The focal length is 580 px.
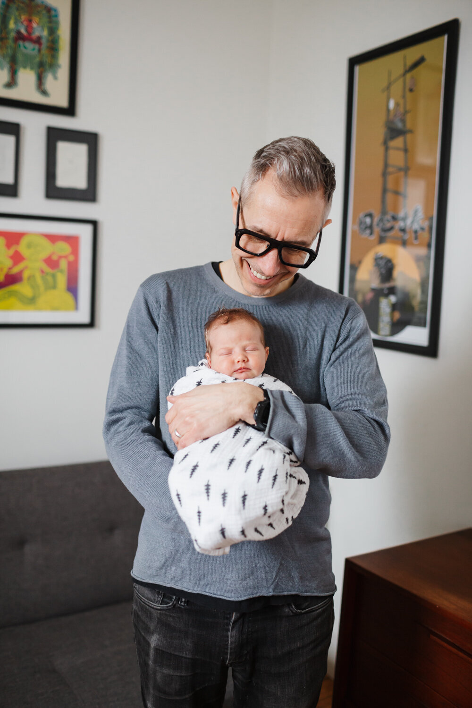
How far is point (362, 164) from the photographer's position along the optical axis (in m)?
2.19

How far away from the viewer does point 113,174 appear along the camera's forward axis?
7.79ft

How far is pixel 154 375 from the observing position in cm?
119

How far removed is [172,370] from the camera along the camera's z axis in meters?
1.19

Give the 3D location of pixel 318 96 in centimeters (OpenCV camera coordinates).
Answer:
(35, -109, 244)

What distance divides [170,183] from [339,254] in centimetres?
79

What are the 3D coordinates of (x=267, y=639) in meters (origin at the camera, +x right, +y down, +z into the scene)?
(0.06, 0.55, 1.12)

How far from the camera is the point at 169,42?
96.3 inches

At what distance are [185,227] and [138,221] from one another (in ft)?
0.73

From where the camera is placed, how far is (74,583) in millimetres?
2197

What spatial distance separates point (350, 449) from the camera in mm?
1047

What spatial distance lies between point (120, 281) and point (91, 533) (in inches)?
40.3

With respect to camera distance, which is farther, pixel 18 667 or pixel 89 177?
pixel 89 177

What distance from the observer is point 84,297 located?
2350 mm

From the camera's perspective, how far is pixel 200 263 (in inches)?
103

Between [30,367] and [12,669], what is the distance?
1.05 m

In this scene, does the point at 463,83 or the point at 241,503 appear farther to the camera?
the point at 463,83

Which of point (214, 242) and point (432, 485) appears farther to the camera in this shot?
point (214, 242)

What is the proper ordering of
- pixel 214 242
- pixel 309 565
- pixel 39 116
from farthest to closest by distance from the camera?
pixel 214 242
pixel 39 116
pixel 309 565

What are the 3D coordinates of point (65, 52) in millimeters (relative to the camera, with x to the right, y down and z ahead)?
(-662, -1169, 2236)

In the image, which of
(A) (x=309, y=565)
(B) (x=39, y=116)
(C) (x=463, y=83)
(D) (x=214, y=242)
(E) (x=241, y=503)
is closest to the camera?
(E) (x=241, y=503)

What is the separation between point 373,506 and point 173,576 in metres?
1.29

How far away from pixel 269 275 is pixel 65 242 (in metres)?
1.41
